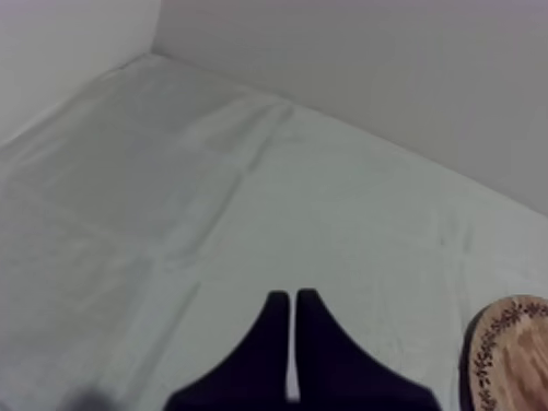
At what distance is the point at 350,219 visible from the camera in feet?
1.60

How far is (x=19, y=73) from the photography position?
40.7 centimetres

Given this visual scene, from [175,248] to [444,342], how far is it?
0.912 feet

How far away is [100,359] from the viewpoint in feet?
0.91

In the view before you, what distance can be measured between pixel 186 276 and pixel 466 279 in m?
0.33

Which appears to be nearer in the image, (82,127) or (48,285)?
(48,285)

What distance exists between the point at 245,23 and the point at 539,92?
0.49 meters

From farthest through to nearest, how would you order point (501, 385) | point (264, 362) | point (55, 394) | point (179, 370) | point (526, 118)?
1. point (526, 118)
2. point (501, 385)
3. point (179, 370)
4. point (55, 394)
5. point (264, 362)

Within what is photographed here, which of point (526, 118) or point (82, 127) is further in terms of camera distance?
point (526, 118)

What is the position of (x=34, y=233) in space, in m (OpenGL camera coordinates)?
(-0.220, -0.025, -0.344)

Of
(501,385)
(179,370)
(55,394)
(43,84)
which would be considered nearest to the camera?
(55,394)

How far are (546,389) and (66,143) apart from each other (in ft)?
1.99

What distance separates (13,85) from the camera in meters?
0.40

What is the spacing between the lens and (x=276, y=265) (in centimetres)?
40.0

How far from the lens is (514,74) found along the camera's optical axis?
22.32 inches

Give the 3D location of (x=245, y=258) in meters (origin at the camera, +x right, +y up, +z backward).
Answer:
(-0.027, -0.050, -0.397)

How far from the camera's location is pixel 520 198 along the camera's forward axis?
0.67m

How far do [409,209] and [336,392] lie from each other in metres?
0.50

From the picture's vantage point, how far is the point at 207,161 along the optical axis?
495mm

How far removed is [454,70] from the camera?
589 mm

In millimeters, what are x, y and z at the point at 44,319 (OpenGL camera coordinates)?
(-178, -88, -285)

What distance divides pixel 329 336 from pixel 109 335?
0.26 m

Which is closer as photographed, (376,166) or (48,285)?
(48,285)
